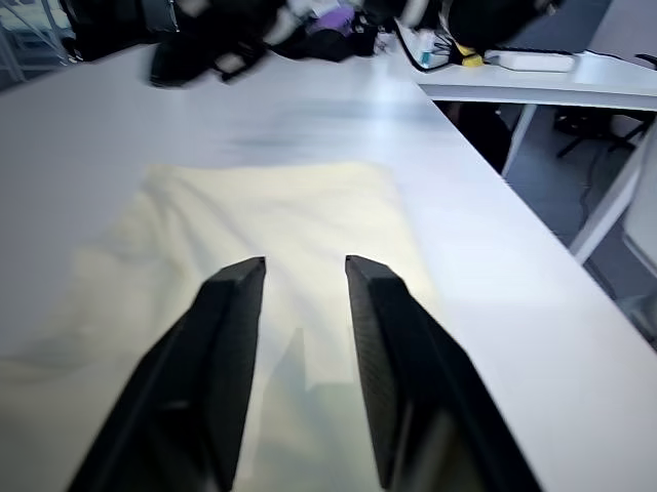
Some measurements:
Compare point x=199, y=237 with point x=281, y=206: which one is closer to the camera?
point x=199, y=237
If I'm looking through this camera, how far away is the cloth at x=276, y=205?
about 28.4cm
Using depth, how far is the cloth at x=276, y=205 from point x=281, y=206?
about 0.5cm
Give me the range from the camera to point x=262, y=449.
about 13.2cm
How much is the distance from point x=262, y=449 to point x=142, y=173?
about 30.6cm
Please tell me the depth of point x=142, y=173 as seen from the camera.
about 32.5cm
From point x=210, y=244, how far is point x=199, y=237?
about 1.5cm
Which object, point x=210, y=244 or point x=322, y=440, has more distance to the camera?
point x=210, y=244
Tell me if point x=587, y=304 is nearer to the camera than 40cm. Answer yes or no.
yes
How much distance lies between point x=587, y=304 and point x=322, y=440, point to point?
about 19.3cm
